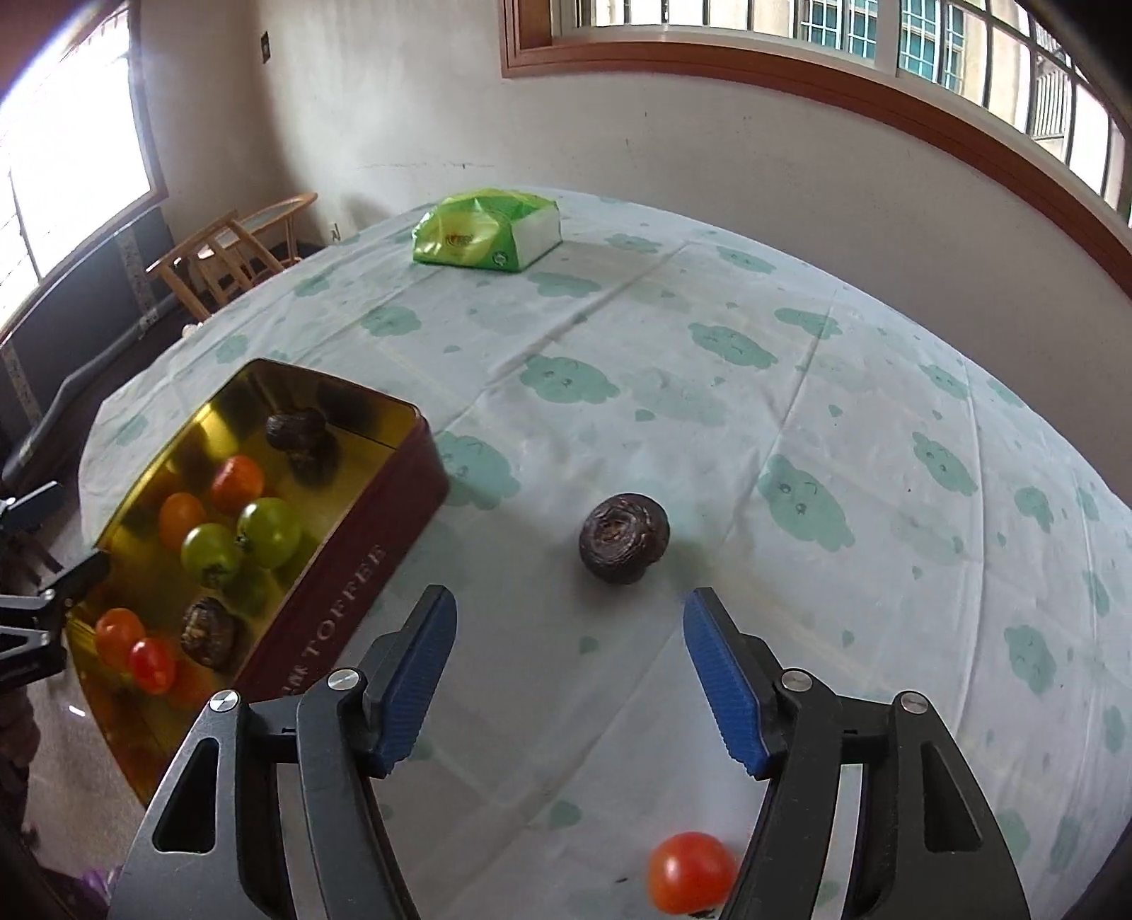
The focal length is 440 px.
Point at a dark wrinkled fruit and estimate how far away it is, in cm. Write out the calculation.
Position in the image: (622, 538)
Edge pixels: (590, 571), (656, 502)
Size in the image = sqrt((656 - 590)**2 + (571 - 502)**2) = 95 px
Real size ~ 4.1 cm
Depth = focal length * real size / size in the image = 440 * 4.1 / 95 = 19.0 cm
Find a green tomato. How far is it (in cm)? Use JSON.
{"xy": [269, 529], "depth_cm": 18.1}
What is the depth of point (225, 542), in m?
0.18
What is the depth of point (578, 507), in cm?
21.7
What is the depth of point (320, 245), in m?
1.87
